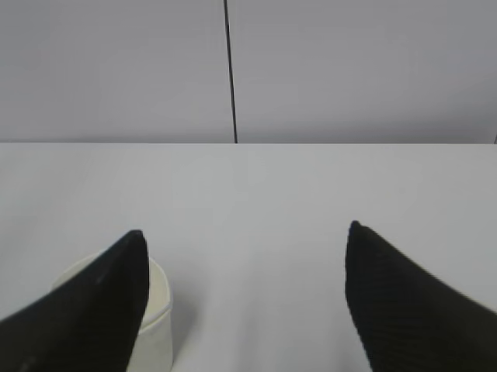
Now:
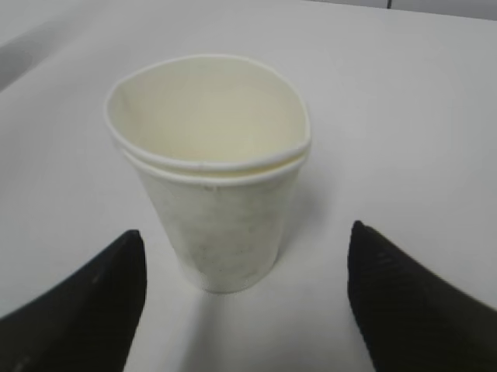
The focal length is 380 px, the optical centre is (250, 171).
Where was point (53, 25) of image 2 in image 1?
out of view
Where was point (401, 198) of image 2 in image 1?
[249, 295]
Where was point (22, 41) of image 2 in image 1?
out of view
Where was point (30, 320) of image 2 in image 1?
on the gripper
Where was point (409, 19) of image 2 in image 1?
[248, 152]
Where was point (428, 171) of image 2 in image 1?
[264, 272]
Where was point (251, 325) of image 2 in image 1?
out of view
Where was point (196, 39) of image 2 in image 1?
[93, 194]
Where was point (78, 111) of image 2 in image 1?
[4, 280]
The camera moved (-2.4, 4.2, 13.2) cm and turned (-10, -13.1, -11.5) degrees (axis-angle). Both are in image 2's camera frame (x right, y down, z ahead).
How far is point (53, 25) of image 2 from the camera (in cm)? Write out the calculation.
Same point in image 1: out of view, so can't triangulate
Estimated depth ~ 40.4 cm
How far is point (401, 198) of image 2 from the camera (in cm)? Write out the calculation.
Same point in image 1: (249, 295)
Lens distortion: small
Without the rotation = (249, 295) rotated by (10, 13.1, 11.5) degrees = (317, 233)
Disparity in x = 317 - 401 = -84 px
Pixels from centre = 317 - 250 = 67 px
Depth = (focal length * move right - pixels from centre * move ahead) / disparity = (380 * (-2.4) - 67 * 13.2) / (-84) = (-912 - 884.4) / (-84) = -1796.4 / (-84) = 21.4 cm
